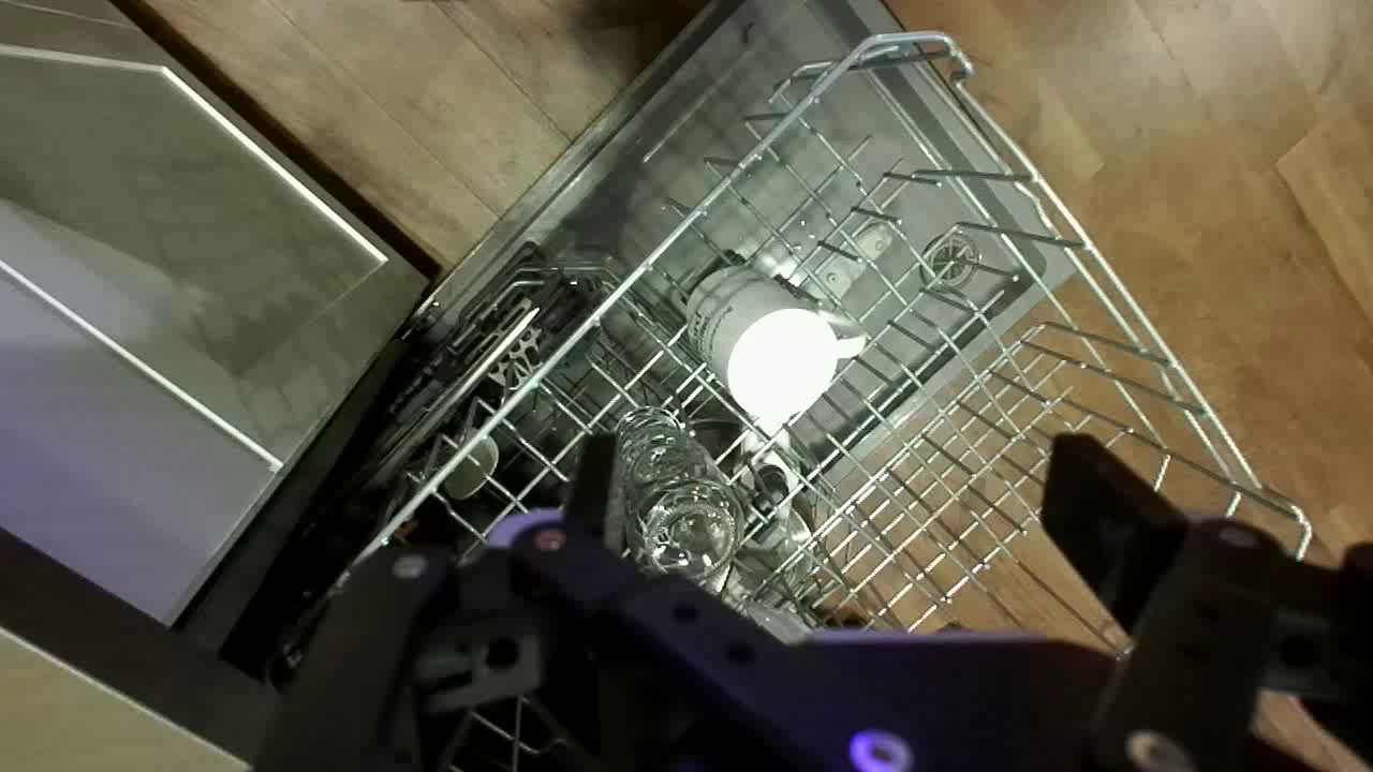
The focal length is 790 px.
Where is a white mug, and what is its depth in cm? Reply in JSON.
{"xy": [765, 339], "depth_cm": 51.7}
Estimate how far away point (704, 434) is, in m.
0.662
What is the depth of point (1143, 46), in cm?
119.1
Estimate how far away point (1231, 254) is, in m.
1.335
